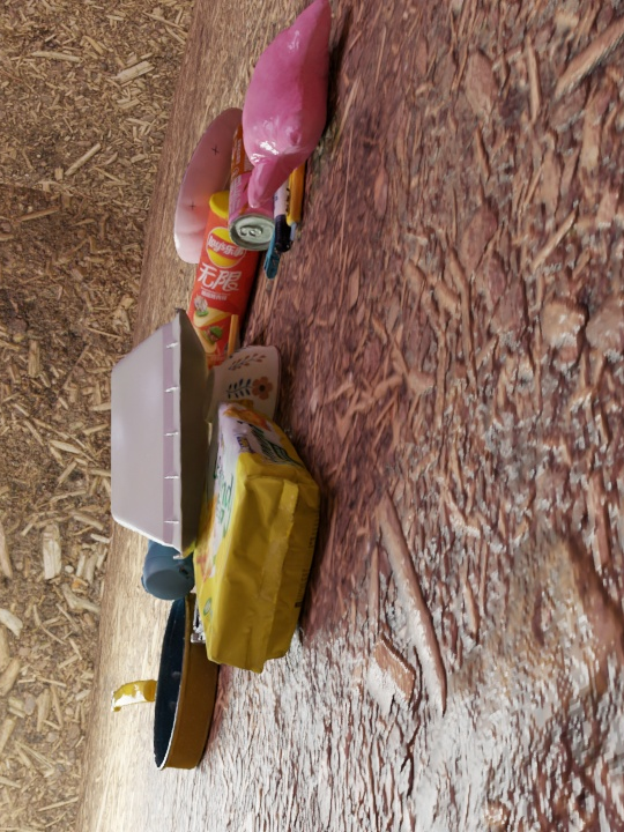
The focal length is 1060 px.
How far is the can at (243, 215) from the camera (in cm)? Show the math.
Edges: (239, 126), (239, 249)
True size parallel to the image plane ≈ 13.4 cm
Size in the image = 249 - 126 = 123 px
Distance from the camera = focal length * true size / size in the image = 1060 * 13.4 / 123 = 115.5 cm
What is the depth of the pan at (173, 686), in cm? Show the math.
Edges: (189, 593), (160, 768)
True size parallel to the image plane ≈ 20.7 cm
Size in the image = sqrt((189 - 160)^2 + (768 - 593)^2) = 177 px
Distance from the camera = focal length * true size / size in the image = 1060 * 20.7 / 177 = 124.0 cm
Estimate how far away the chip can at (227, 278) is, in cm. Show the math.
Edges: (227, 192), (211, 366)
True size parallel to the image plane ≈ 20.7 cm
Size in the image = sqrt((227 - 211)^2 + (366 - 192)^2) = 175 px
Distance from the camera = focal length * true size / size in the image = 1060 * 20.7 / 175 = 125.4 cm
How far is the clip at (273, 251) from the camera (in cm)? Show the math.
Edges: (286, 224), (267, 279)
True size parallel to the image plane ≈ 6.0 cm
Size in the image = sqrt((286 - 267)^2 + (279 - 224)^2) = 58 px
Distance from the camera = focal length * true size / size in the image = 1060 * 6.0 / 58 = 109.7 cm
